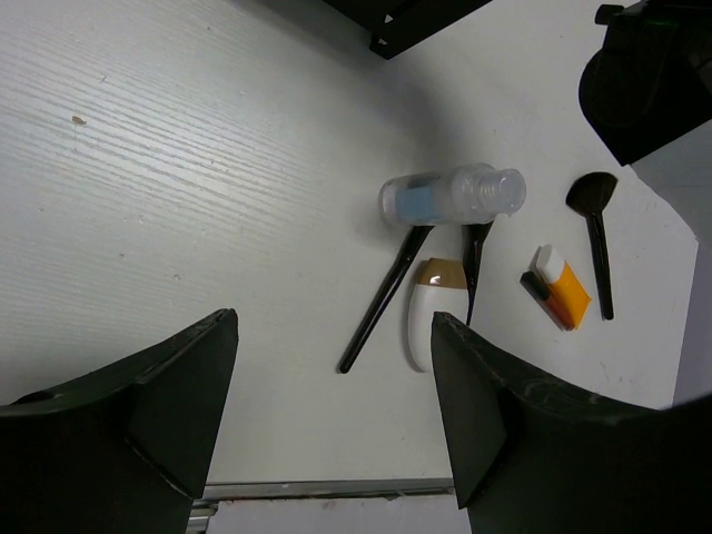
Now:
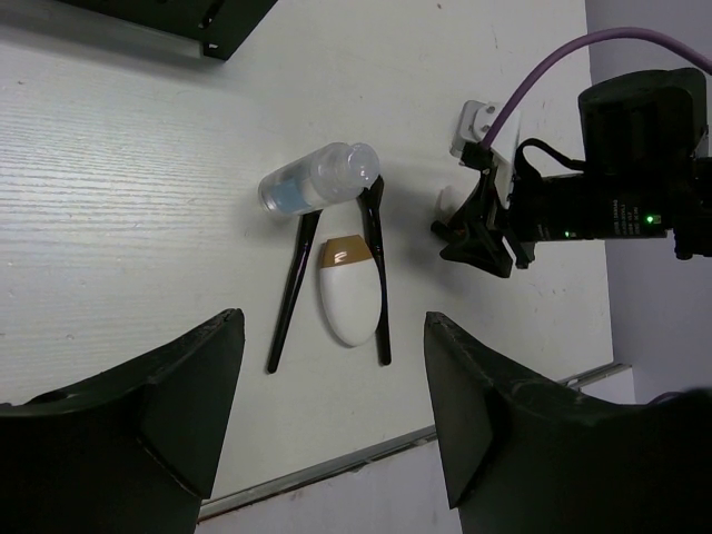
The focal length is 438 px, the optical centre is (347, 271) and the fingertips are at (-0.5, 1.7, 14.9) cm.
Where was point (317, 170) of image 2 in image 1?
[461, 184]
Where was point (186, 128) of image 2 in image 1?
[337, 112]
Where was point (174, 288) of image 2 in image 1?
[279, 260]
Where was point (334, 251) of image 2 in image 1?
[432, 272]
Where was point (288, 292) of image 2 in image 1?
[379, 297]
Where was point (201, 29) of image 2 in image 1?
[383, 23]
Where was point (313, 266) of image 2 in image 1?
[409, 279]
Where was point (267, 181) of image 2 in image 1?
[393, 184]
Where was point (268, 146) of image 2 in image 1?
[403, 151]
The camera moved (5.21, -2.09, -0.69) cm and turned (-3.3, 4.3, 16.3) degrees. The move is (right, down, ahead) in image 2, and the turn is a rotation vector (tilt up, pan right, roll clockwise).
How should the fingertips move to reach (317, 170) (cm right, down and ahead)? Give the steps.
Match in image 1: (461, 184)
Lens distortion: small
Without the rotation = (461, 184) rotated by (3.3, -4.3, -16.3) degrees = (396, 135)
Parallax in x = 396 - 317 = 79 px
Pixels from centre = 396 - 347 = 49 px
Depth = (focal length × move right - pixels from centre × move ahead) / parallax = (438 × 5.21 - 49 × (-0.69)) / 79 = (2281.98 - (-33.81)) / 79 = 2315.79 / 79 = 29.3 cm
Right of the camera = (x - centre x) × depth / focal length = (317 - 347) × 29.3 / 438 = -2.0 cm
Down from the camera = (y - centre y) × depth / focal length = (170 - 271) × 29.3 / 438 = -6.8 cm
Offset = (right, down, depth) - fingertips = (-2.0, -6.8, 29.3) - (-0.5, 1.7, 14.9) = (-1.5, -8.5, 14.4) cm
Would the fingertips close on that exact spot? no
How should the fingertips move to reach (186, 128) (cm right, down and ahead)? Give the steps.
Match in image 1: (337, 112)
Lens distortion: small
Without the rotation = (337, 112) rotated by (3.3, -4.3, -16.3) degrees = (254, 96)
Parallax in x = 254 - 186 = 68 px
Pixels from centre = 254 - 347 = -93 px
Depth = (focal length × move right - pixels from centre × move ahead) / parallax = (438 × 5.21 - (-93) × (-0.69)) / 68 = (2281.98 - 64.17) / 68 = 2217.81 / 68 = 32.6 cm
Right of the camera = (x - centre x) × depth / focal length = (186 - 347) × 32.6 / 438 = -12.0 cm
Down from the camera = (y - centre y) × depth / focal length = (128 - 271) × 32.6 / 438 = -10.6 cm
Offset = (right, down, depth) - fingertips = (-12.0, -10.6, 32.6) - (-0.5, 1.7, 14.9) = (-11.5, -12.3, 17.7) cm
Would the fingertips close on that exact spot? no
